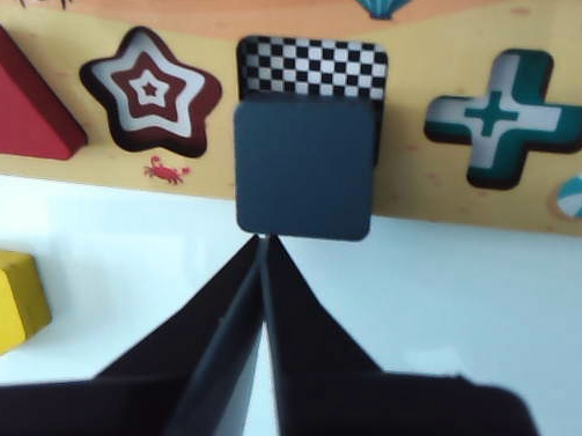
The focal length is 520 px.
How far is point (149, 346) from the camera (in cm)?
7.4
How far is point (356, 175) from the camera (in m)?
0.123
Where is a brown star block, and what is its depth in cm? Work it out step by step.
Position in the image: (157, 100)
Endpoints: (96, 59), (206, 140)
Apparent span = sqrt((206 - 96)**2 + (140 - 59)**2) = 137 px
True span ~ 3.5 cm
Depth = focal length * true span / apparent span = 520 * 3.5 / 137 = 13.3 cm
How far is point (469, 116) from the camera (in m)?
0.130
